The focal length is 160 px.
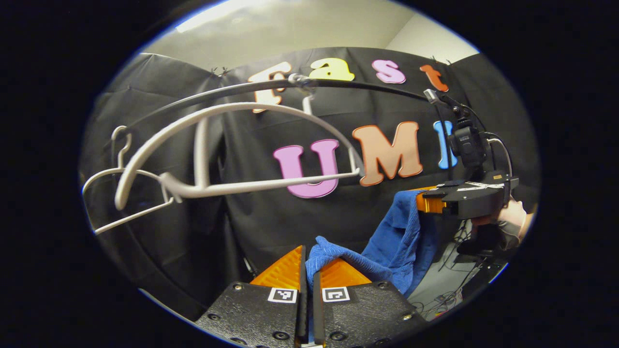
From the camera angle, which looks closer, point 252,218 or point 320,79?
point 320,79

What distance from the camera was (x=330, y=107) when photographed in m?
0.70

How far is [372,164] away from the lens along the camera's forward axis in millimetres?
682

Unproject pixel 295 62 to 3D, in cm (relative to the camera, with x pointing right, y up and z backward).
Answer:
(-8.7, 82.1, -73.0)

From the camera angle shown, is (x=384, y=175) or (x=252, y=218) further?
(x=252, y=218)

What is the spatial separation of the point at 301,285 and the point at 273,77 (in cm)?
103.6

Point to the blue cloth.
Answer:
[386, 246]

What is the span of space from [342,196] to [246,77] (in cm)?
110.1

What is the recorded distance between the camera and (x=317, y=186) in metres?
0.81

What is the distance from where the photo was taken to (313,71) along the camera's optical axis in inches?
27.85

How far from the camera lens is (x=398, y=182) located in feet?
2.30

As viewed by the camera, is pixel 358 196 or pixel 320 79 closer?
pixel 320 79

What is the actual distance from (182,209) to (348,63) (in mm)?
1224

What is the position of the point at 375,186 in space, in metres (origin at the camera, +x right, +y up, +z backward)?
(0.342, -0.060, -0.742)

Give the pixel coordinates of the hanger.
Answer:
(232, 150)

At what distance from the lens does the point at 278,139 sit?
79.1 cm

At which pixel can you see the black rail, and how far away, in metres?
(367, 87), 0.248 metres

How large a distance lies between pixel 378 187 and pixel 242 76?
1229 mm

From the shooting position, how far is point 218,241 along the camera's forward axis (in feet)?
2.29

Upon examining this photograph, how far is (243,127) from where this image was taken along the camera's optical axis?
0.85 m
